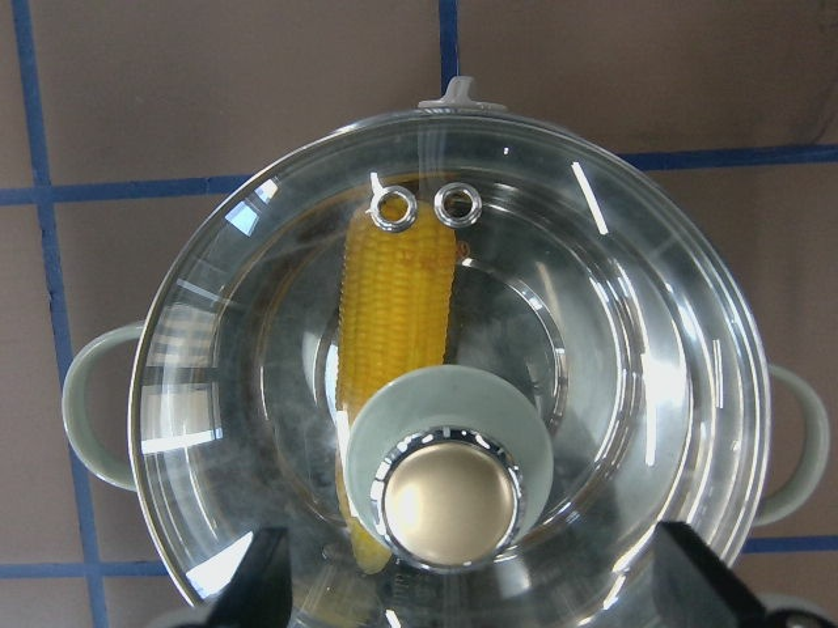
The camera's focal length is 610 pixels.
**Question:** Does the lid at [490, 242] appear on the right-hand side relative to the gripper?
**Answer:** yes

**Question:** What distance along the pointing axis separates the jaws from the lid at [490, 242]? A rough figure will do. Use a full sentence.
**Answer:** Moving straight along its axis, the tool tip reaches the level of the lid at [490, 242] after 149 mm.

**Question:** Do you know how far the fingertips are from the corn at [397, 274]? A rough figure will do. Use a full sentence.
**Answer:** The corn at [397, 274] is located 129 mm from the end effector's fingertips.

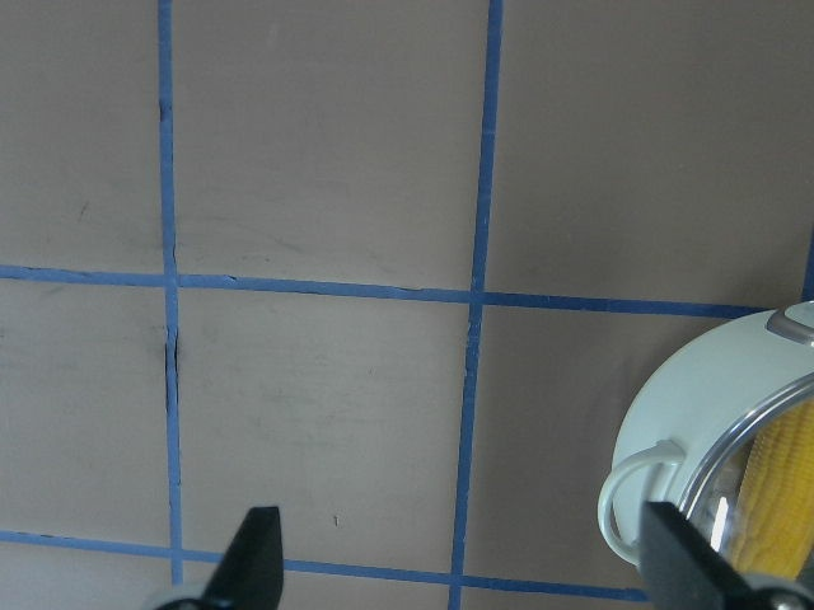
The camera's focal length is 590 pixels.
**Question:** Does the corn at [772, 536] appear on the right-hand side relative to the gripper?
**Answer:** yes

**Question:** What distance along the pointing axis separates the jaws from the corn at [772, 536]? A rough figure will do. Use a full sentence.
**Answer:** Moving straight along its axis, the tool tip reaches the level of the corn at [772, 536] after 194 mm.

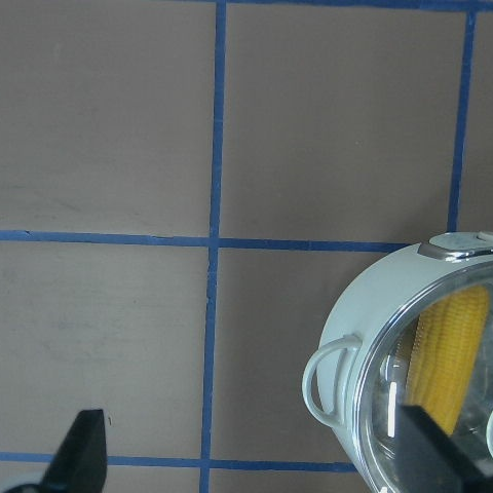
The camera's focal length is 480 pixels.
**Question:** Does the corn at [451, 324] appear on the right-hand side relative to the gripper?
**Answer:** yes

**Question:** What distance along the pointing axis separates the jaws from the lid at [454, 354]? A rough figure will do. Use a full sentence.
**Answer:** Moving straight along its axis, the tool tip reaches the level of the lid at [454, 354] after 230 mm.

